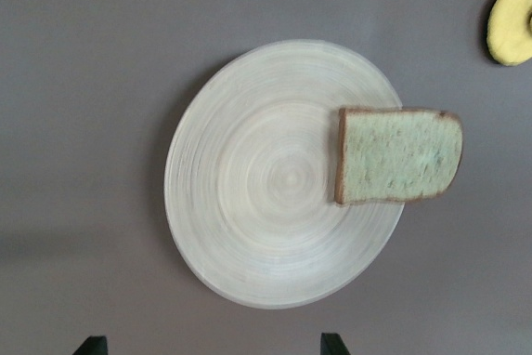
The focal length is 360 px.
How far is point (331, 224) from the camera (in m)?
0.461
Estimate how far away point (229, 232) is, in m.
0.418
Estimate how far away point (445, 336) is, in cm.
60.4
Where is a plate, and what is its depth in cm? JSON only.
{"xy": [264, 177], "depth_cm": 42.1}
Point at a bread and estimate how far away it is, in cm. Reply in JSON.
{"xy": [398, 156], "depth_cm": 41.5}
